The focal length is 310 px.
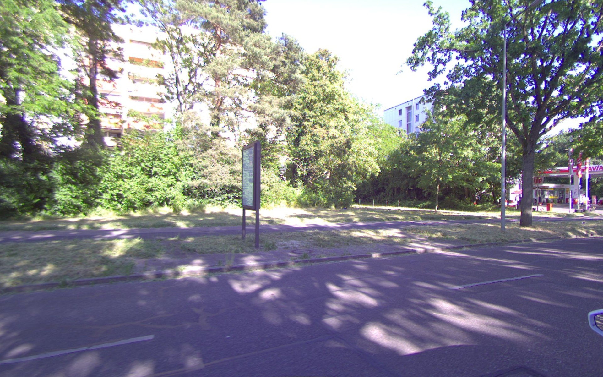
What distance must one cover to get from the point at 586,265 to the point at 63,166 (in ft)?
66.1

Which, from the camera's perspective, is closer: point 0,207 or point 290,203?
point 0,207

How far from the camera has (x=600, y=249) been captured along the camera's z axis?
9.17m

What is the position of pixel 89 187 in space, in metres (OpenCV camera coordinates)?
(-11.34, -0.18, 16.39)

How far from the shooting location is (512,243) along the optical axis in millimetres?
10915

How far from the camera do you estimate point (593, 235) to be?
13.4 m

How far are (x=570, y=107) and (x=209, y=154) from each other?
786 inches

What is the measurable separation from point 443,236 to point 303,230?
207 inches

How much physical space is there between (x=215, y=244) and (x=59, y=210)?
41.4 ft

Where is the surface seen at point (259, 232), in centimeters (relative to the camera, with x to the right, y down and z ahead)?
(-155, 139, 1087)

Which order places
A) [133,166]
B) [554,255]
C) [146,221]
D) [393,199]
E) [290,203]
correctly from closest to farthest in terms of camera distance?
1. [554,255]
2. [146,221]
3. [133,166]
4. [290,203]
5. [393,199]

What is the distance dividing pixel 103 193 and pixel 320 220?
37.9ft

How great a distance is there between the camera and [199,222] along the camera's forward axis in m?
13.9

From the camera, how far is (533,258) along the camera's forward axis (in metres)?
7.94

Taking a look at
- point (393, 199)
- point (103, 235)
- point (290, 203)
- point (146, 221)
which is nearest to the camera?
point (103, 235)

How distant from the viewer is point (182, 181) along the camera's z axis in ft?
62.6

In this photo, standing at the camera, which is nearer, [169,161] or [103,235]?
[103,235]

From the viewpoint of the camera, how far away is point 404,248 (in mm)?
9452

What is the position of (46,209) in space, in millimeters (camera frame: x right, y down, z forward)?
(-13026, 885, 15657)

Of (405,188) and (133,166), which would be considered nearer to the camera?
(133,166)

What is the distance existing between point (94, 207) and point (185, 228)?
795 cm

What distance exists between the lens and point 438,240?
11.0 m

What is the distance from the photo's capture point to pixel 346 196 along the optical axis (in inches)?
1339
